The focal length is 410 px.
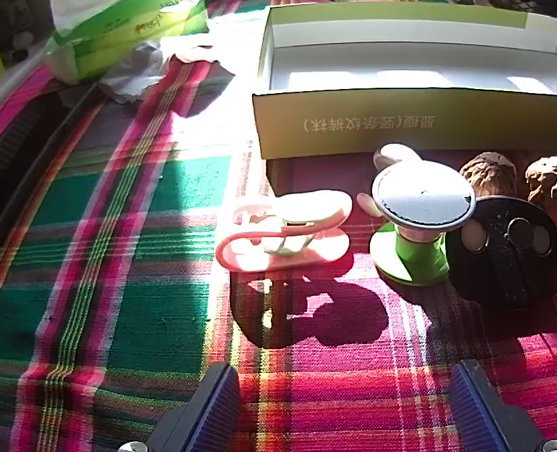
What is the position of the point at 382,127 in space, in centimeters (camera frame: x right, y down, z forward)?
(4.6, -4.6, 18.1)

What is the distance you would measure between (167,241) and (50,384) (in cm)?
7.7

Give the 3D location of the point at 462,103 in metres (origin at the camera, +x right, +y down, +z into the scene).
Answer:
(0.081, -0.057, 0.168)

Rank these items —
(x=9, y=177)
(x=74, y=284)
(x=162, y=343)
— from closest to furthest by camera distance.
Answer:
(x=162, y=343) < (x=74, y=284) < (x=9, y=177)

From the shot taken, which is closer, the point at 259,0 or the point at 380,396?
the point at 380,396

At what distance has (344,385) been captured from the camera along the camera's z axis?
0.118m

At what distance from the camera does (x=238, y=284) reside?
151 millimetres

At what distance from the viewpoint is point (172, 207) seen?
186 mm

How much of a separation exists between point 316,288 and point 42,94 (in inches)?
11.63

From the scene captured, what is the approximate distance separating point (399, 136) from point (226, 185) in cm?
8.4

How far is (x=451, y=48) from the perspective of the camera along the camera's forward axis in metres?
0.277

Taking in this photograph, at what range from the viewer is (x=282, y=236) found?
141 mm

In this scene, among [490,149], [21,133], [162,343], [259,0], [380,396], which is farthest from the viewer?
[259,0]

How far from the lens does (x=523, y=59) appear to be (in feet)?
0.864

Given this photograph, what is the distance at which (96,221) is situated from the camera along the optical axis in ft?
0.619

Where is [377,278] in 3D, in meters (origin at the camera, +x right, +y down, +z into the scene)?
(0.035, 0.019, 0.144)

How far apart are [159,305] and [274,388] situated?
0.056 metres

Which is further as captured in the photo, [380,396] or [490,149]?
[490,149]

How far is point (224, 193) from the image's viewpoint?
0.188 meters

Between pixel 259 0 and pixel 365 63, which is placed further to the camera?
pixel 259 0

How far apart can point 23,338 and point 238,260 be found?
0.328ft

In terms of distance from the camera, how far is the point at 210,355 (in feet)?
0.434

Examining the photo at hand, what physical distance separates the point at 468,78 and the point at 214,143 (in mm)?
169
